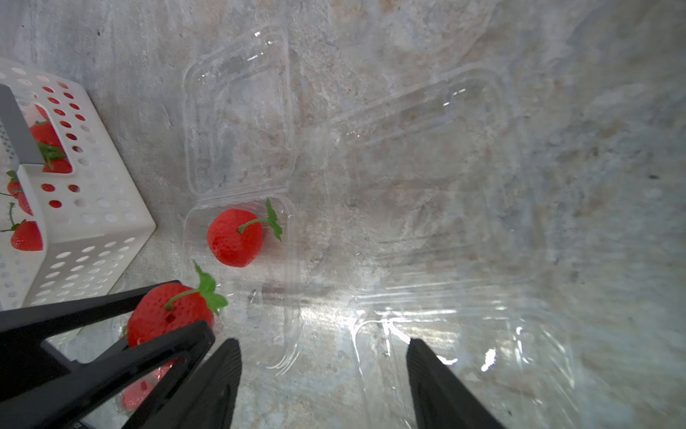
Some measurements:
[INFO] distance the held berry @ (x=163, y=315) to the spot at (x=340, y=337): 12 centimeters
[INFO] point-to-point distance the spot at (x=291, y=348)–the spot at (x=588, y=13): 26 centimeters
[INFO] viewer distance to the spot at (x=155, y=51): 23 centimeters
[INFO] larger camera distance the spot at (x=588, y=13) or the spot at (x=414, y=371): the spot at (x=588, y=13)
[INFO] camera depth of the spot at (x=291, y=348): 20 centimeters
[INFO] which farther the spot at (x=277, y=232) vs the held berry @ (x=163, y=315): the spot at (x=277, y=232)
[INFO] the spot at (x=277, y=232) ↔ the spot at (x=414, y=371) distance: 13 centimeters
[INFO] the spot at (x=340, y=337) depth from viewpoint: 18 centimeters
